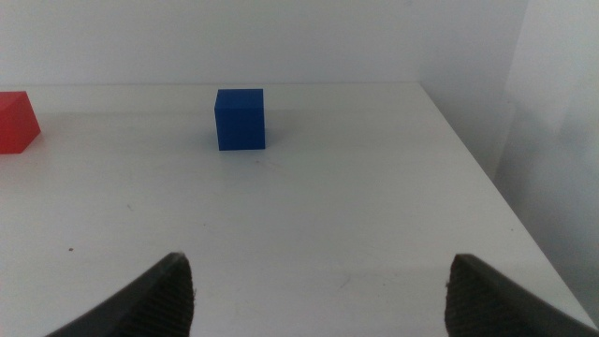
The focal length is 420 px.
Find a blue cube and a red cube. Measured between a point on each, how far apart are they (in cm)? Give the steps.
Blue cube: pixel (240, 102), depth ≈ 45.3 cm
Red cube: pixel (20, 126), depth ≈ 46.7 cm
Gap in the image plane ≈ 24.5 cm
Depth gap = 46.7 - 45.3 = 1.4 cm
Total distance = sqrt(gap in the image plane^2 + depth gap^2) = sqrt(24.5^2 + 1.4^2) = 24.5 cm
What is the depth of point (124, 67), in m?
0.63
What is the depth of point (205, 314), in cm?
28.6
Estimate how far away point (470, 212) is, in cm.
38.0
